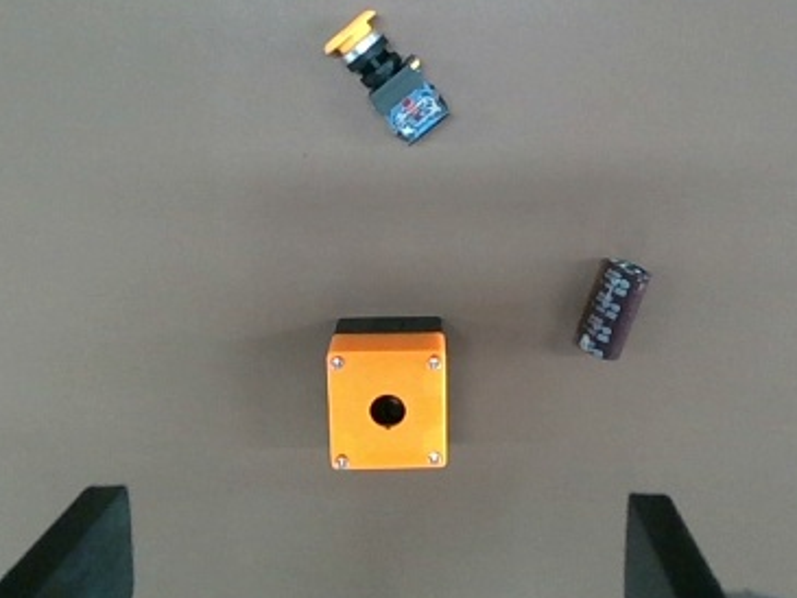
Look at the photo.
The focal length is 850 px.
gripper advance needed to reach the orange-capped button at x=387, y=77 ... 36 centimeters.
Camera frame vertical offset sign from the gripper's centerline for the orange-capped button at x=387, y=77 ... Up.
